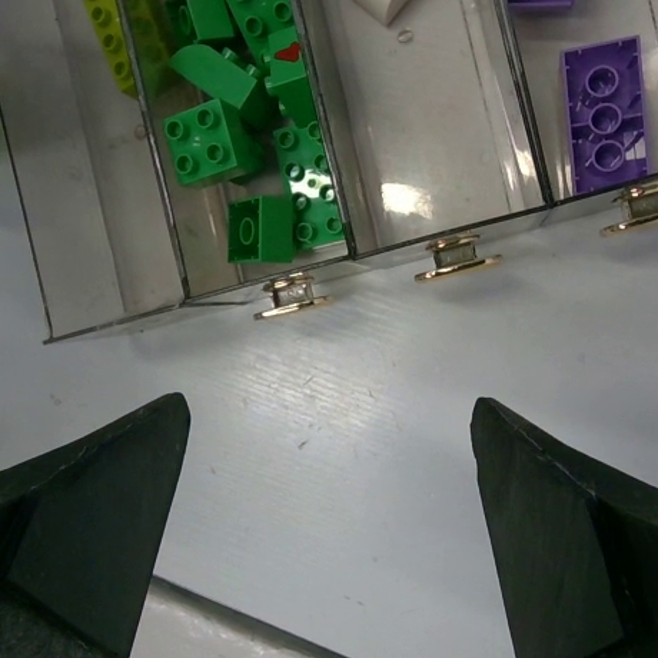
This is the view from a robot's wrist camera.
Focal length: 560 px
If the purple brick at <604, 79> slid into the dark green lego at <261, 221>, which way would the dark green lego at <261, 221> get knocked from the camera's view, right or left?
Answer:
left
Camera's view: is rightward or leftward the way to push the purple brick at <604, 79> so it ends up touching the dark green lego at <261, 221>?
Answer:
leftward
